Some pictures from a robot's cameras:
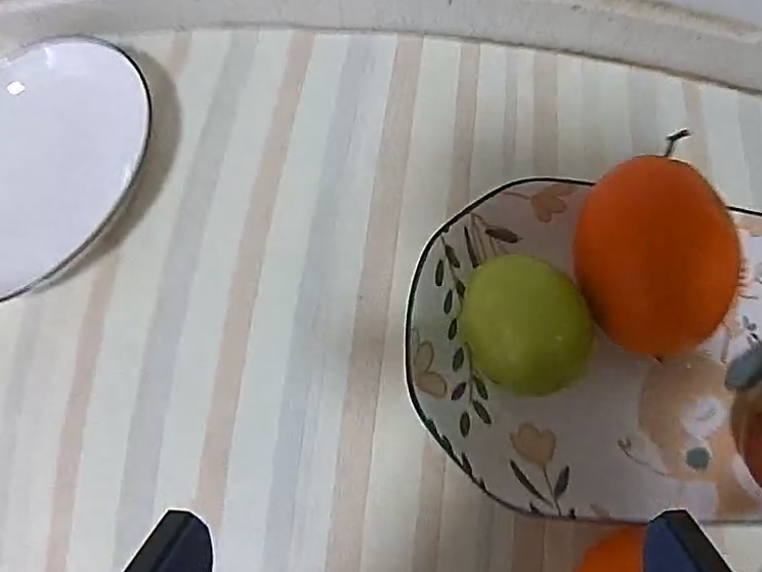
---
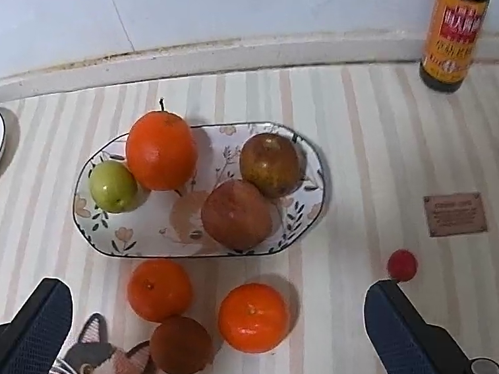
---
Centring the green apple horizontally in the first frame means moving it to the left.
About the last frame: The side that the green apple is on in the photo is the left.
